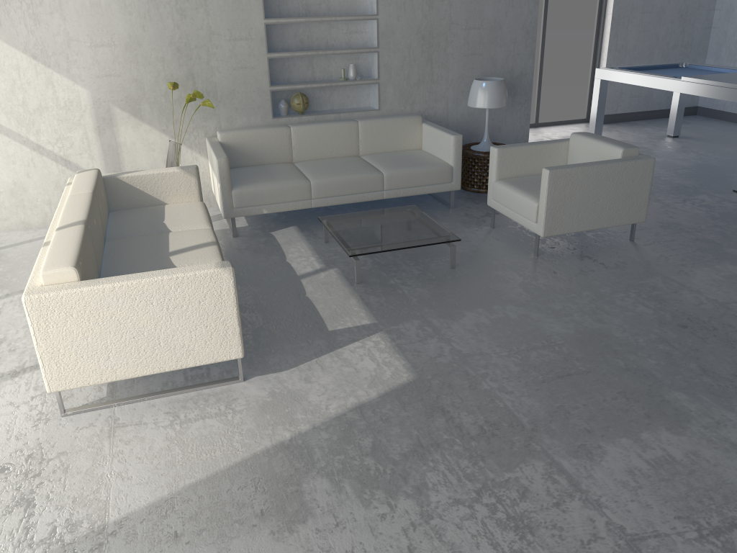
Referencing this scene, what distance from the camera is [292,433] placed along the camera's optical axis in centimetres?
256

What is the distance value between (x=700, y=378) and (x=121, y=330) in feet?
8.23

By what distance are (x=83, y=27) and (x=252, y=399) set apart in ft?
10.9

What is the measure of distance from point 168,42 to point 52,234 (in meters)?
2.33

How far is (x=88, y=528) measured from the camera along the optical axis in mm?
2132

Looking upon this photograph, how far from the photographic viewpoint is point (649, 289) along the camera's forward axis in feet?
12.1

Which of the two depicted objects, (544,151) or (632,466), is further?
(544,151)

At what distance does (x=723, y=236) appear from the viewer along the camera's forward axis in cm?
444

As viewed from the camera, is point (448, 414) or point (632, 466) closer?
point (632, 466)

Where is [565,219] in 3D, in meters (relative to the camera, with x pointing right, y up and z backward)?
(1.25, 0.36, -4.07)

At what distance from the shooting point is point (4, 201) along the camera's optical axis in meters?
4.85

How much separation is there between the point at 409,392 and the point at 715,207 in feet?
11.6

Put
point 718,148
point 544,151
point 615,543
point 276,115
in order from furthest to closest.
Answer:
point 718,148
point 276,115
point 544,151
point 615,543

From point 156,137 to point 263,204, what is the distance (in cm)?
114

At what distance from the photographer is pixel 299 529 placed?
6.90 ft

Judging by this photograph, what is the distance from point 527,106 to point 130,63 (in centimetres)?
347

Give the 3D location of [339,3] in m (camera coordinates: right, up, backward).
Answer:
(-0.24, 2.26, -5.27)

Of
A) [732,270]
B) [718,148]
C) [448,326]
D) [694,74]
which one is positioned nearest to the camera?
[448,326]

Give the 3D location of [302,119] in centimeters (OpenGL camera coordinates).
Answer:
(-55, 131, -533)

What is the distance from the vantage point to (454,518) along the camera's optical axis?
2132 millimetres

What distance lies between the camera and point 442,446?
8.11 feet

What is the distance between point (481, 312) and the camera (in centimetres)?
348

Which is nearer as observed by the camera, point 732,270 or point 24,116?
point 732,270
